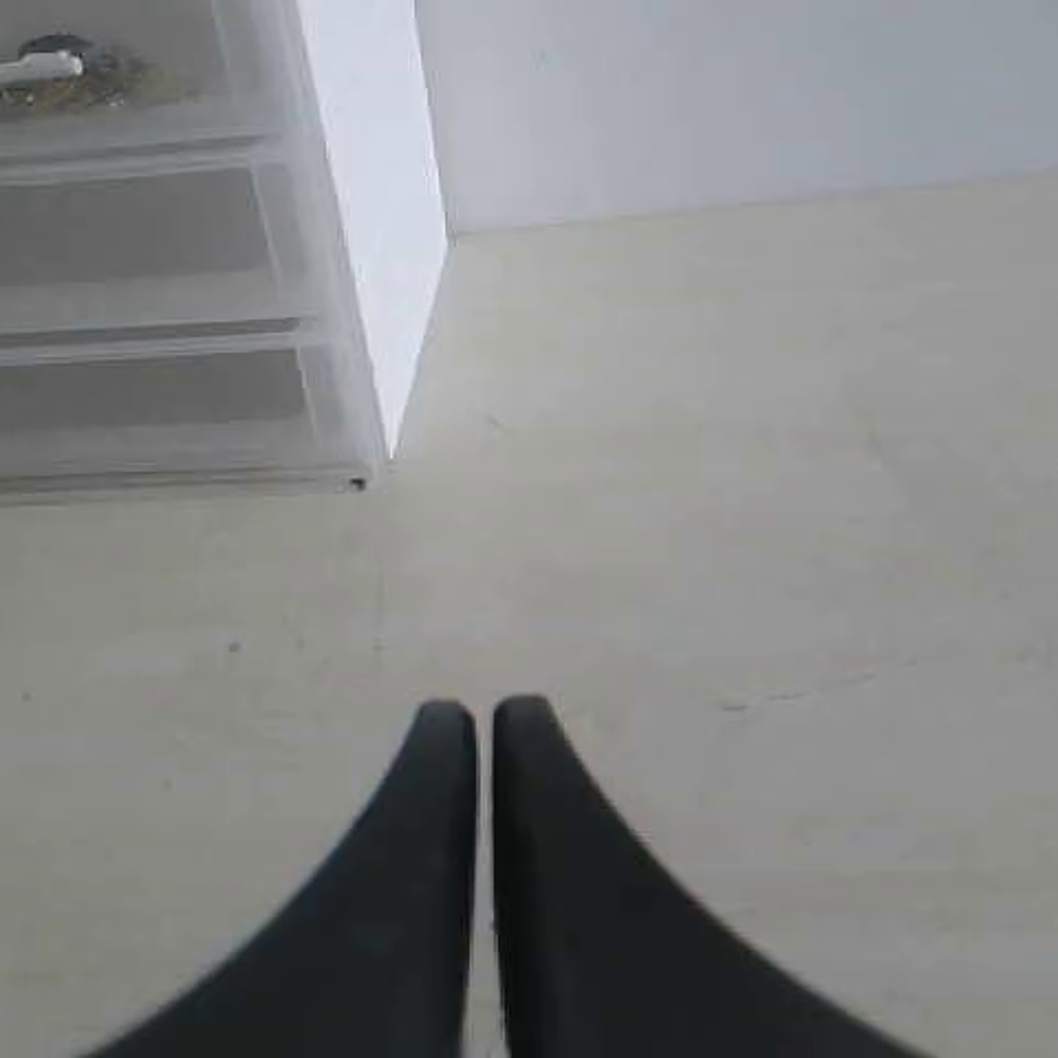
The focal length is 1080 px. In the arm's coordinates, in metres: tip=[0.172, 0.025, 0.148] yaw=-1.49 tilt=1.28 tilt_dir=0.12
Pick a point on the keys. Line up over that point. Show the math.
Keys: pixel (65, 80)
Going straight down, the gripper lands: below the picture
Error right in the picture: about -0.154 m
Error up in the picture: about 0.328 m
Picture right, in the arm's axes = (cos(yaw), sin(yaw)) = (cos(-1.49), sin(-1.49)) = (0.081, -0.997)
Picture up, in the arm's axes = (-sin(yaw), cos(yaw)) = (0.997, 0.081)
Move = error right * picture right + error up * picture up = -0.154 * (0.081, -0.997) + 0.328 * (0.997, 0.081) = (0.315, 0.180) m
New position = tip + move = (0.172, 0.025) + (0.315, 0.180) = (0.487, 0.205) m
Length of the move = sqrt(0.315^2 + 0.180^2) = 0.363 m
Lined up already (within 0.02 m)? 0.363 >= 0.02, so no
